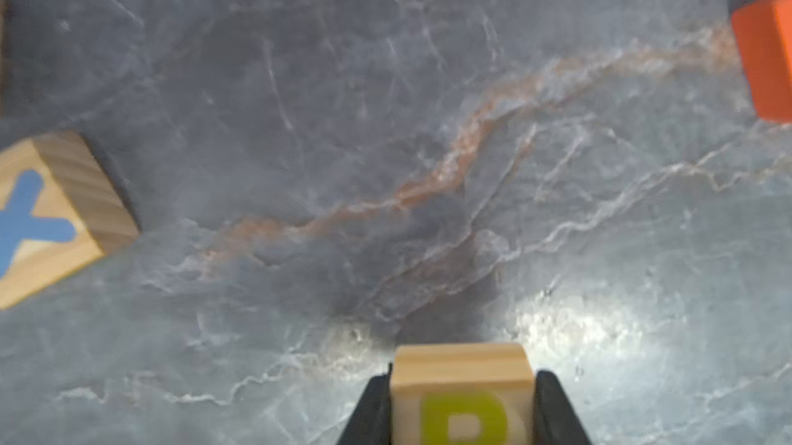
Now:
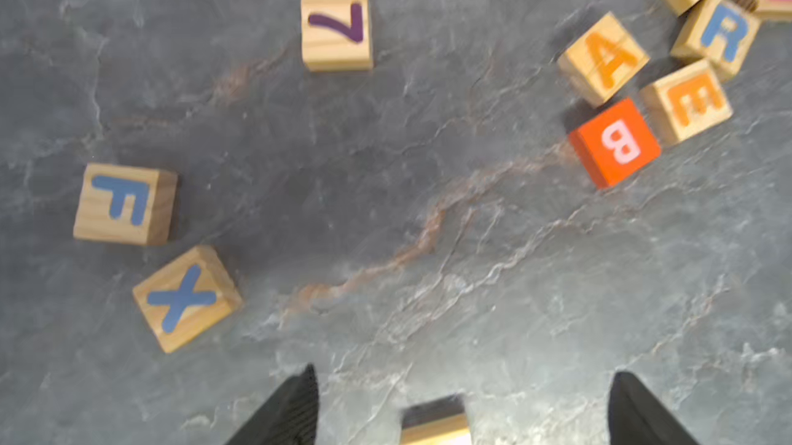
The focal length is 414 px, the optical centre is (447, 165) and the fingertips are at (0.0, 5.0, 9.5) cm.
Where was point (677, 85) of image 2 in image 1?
out of view
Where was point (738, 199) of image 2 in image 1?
out of view
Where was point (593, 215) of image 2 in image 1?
[738, 163]
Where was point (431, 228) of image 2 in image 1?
[461, 151]
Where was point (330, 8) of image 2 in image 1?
out of view
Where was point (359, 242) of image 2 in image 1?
[336, 160]
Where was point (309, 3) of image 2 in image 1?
out of view
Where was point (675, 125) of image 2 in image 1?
out of view
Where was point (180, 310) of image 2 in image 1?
[13, 245]
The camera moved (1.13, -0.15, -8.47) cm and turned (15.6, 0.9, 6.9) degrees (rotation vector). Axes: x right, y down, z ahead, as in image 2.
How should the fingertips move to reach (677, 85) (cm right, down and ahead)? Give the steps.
Match in image 1: out of view, so can't triangulate
Depth ≈ 19.5 cm
Right of the camera ≈ 10.8 cm
Down from the camera ≈ -3.6 cm
From the fingertips = (right, down, depth) - fingertips = (10.8, -3.6, 19.5) - (0.0, 5.0, 9.5) = (10.8, -8.6, 10.0) cm
Would closing now pinch that exact spot? no
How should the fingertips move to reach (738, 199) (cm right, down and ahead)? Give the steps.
Match in image 1: out of view, so can't triangulate
Depth ≈ 20.6 cm
Right of the camera = (x - centre x) · depth / focal length = (738 - 447) · 20.6 / 414 = 14.5 cm
Down from the camera = (y - centre y) · depth / focal length = (199 - 165) · 20.6 / 414 = 1.7 cm
From the fingertips = (right, down, depth) - fingertips = (14.5, 1.7, 20.6) - (0.0, 5.0, 9.5) = (14.5, -3.3, 11.1) cm
Would closing now pinch that exact spot? no
